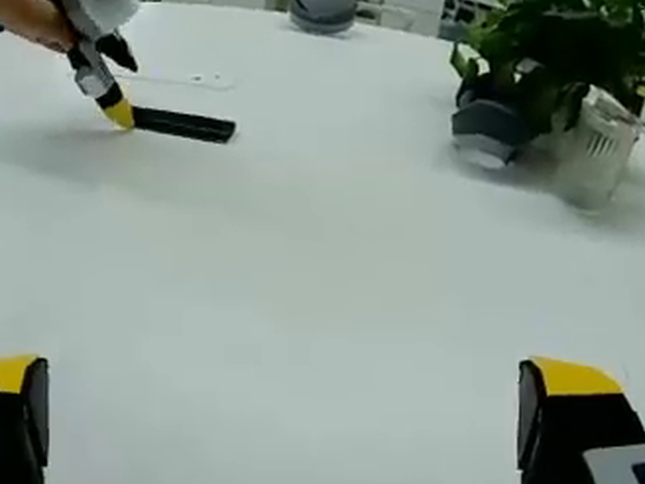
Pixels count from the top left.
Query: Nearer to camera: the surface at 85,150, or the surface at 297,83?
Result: the surface at 85,150
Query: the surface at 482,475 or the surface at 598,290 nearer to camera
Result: the surface at 482,475
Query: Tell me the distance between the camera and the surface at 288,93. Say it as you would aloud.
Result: five hundred ninety-two millimetres
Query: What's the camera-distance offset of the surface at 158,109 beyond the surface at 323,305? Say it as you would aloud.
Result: one hundred ninety-six millimetres
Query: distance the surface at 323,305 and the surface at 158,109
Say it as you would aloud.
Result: three hundred seventy-two millimetres
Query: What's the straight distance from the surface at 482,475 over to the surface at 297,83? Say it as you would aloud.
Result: five hundred eighty-nine millimetres
